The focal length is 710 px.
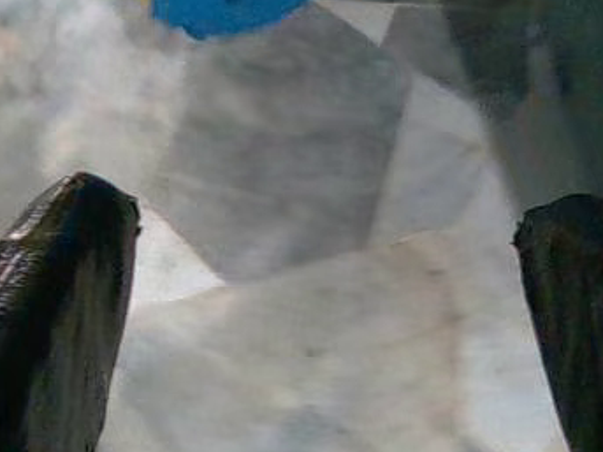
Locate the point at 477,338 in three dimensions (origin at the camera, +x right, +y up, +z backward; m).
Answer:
(0.207, -0.133, -0.847)

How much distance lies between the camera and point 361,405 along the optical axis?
31.58 inches

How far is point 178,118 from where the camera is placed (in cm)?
99.1

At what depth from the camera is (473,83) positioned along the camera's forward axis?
1.035 m

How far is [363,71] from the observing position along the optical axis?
3.428 feet

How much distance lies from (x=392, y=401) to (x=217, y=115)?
1.509 ft

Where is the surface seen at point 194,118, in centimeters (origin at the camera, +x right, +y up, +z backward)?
(-15.2, 15.2, -99.2)

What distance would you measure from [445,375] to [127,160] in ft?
1.623

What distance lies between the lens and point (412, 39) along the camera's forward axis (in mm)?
1079

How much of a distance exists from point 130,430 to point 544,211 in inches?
29.37

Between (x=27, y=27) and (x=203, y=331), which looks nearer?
(x=203, y=331)

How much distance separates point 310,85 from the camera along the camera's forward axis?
102.9 cm

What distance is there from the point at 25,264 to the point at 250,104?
95.7 cm

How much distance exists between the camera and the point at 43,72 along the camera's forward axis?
1.026 m

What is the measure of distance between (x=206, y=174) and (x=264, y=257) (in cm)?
14.6

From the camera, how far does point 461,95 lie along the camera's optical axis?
1024 mm

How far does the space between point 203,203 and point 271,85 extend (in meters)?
0.222

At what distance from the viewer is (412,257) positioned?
894mm

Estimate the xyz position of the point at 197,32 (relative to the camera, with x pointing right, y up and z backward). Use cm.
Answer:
(-12.9, 24.0, -86.8)
